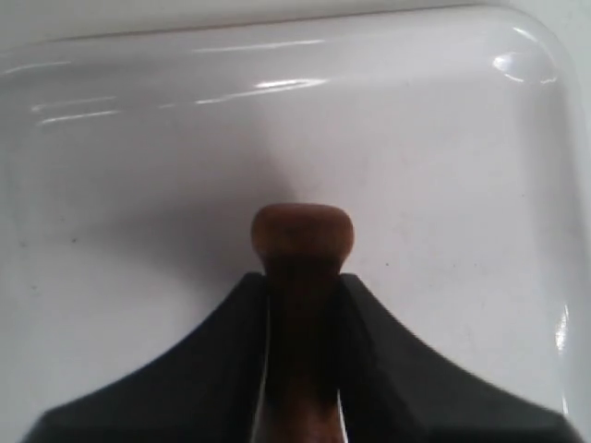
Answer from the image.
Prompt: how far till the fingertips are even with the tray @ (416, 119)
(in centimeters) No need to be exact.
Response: 6cm

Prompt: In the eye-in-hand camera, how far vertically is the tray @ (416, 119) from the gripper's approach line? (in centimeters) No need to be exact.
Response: Up: 5cm

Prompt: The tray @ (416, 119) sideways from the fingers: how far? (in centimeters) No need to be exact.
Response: Right: 4cm

